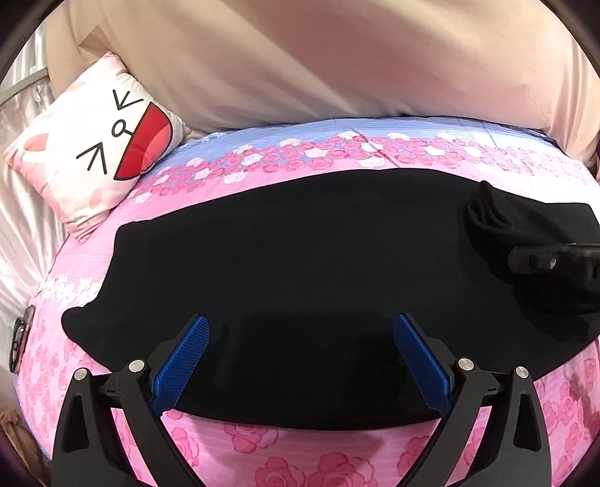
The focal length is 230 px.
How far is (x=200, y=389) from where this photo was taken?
0.113 m

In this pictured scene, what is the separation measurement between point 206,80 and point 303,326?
480 millimetres

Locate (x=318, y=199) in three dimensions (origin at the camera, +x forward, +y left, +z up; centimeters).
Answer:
(19.8, -1.5, 4.5)

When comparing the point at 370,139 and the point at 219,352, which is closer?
the point at 219,352

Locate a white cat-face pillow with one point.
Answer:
(101,146)

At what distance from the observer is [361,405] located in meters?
0.100

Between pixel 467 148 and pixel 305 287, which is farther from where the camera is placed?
pixel 467 148

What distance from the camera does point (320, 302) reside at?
0.144 m

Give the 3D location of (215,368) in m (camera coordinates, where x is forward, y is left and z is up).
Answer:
(0.122, 0.051, -0.070)

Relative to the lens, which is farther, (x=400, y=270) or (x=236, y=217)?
(x=236, y=217)

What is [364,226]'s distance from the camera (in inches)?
6.85

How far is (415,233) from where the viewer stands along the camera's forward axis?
163 mm

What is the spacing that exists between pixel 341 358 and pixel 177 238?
0.177 m

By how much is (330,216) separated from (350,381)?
125 millimetres

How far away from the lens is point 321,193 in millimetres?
201

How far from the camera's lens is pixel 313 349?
0.126 m

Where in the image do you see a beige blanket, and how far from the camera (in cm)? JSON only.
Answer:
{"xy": [319, 56], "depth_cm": 29.2}

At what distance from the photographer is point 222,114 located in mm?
421

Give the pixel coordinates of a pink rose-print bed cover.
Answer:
[263,457]

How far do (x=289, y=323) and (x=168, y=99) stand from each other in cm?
55.0
